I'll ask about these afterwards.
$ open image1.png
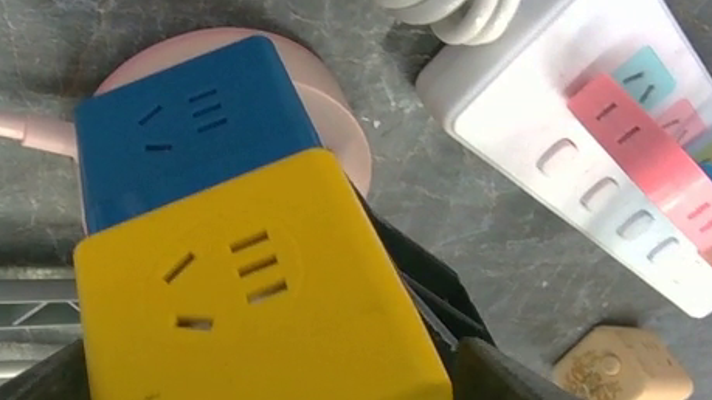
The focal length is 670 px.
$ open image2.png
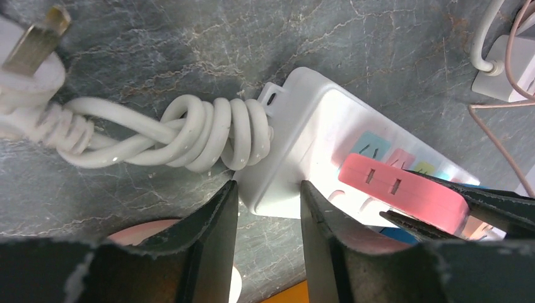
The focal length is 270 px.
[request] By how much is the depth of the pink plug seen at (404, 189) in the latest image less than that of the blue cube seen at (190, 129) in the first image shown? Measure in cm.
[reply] 4.6
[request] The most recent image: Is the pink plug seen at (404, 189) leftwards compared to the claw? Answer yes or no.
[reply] No
